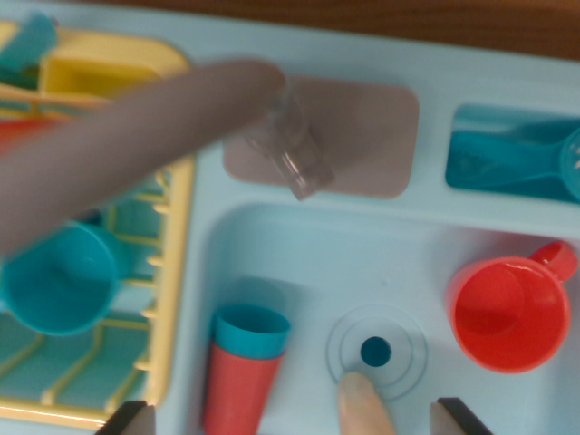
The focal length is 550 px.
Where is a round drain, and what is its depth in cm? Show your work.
Location: (377, 342)
Opposite edges: (331, 331), (424, 366)
Span in pixels = √((424 - 331)² + (366 - 331)²) = 99 px
Physical span ≈ 5.8 cm
Depth = focal length · physical span / span in pixels = 550 · 5.8 / 99 = 32.2 cm
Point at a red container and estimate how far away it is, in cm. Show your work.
Location: (240, 384)
Opposite edges: (207, 388), (266, 398)
Span in pixels = √((266 - 207)² + (398 - 388)²) = 60 px
Physical span ≈ 3.2 cm
Depth = focal length · physical span / span in pixels = 550 · 3.2 / 60 = 29.3 cm
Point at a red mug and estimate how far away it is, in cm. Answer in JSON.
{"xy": [508, 305], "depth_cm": 31.8}
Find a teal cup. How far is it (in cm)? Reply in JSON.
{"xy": [61, 283], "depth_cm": 31.2}
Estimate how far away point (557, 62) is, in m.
0.258
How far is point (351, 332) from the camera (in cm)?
32.7
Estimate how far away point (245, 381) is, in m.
0.292
